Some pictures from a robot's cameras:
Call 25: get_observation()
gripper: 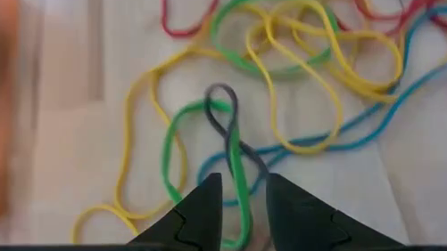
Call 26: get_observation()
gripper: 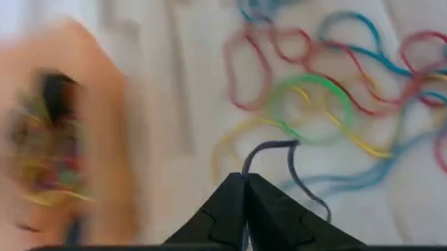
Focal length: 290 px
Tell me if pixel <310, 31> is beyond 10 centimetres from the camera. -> yes
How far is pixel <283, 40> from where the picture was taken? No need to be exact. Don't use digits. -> twenty-five centimetres
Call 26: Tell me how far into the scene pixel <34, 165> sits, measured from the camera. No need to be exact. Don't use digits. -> twenty-four centimetres
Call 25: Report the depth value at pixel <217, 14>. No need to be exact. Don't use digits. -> seventeen centimetres
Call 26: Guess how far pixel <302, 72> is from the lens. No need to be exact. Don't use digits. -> twenty-four centimetres
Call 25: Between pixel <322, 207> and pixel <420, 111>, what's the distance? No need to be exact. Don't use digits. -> nine centimetres
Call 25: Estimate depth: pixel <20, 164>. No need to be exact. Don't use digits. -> sixteen centimetres
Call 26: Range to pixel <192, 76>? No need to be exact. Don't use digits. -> twenty-six centimetres
